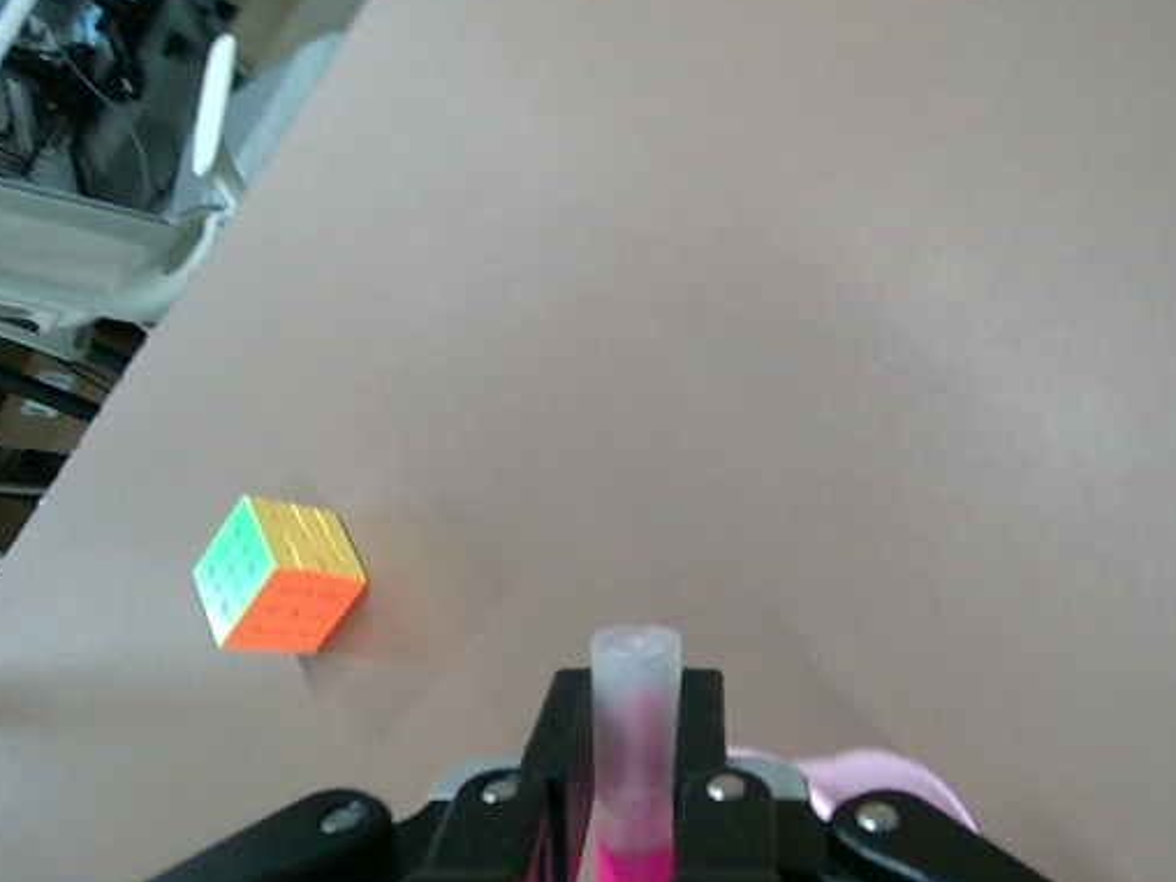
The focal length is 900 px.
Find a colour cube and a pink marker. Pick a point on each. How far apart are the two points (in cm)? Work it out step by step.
Colour cube: pixel (281, 577), depth ≈ 47.3 cm
Pink marker: pixel (633, 795), depth ≈ 14.6 cm
Gap across the image ≈ 21.0 cm
Depth gap = 47.3 - 14.6 = 32.7 cm
Distance = √(gap across the image² + depth gap²) = √(21.0² + 32.7²) = 38.9 cm
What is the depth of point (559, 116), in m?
0.52
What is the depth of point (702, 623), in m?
0.38
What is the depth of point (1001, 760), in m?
0.30
